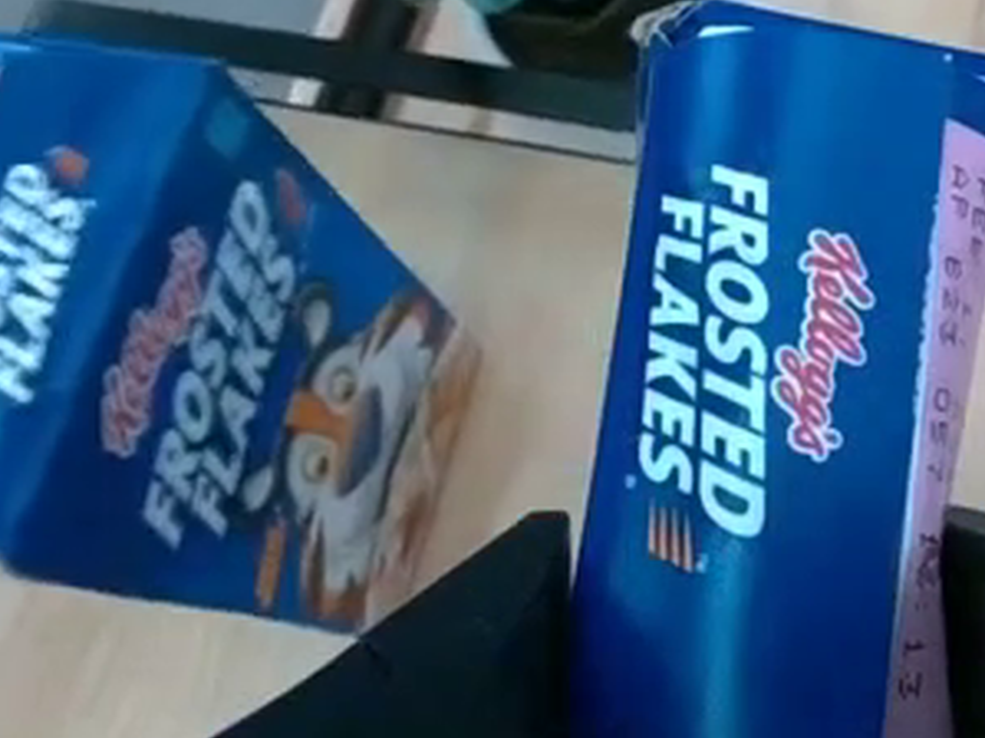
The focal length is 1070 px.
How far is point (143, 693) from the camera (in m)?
0.246
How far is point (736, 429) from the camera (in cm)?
9.3
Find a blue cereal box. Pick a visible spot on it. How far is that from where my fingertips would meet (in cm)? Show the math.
Where the fingertips would meet: pixel (730, 558), depth ≈ 11.0 cm
Blue cereal box: pixel (130, 397), depth ≈ 14.1 cm
Ahead = object depth − fingertip depth = 14.1 − 11.0 = 3.1 cm
Right of the fingertips ≈ -7.6 cm
Down from the fingertips ≈ -1.6 cm
Total distance = √(ahead² + right² + down²) = √(3.1² + (-7.6)² + (-1.6)²) = 8.4 cm
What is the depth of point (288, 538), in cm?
18.4
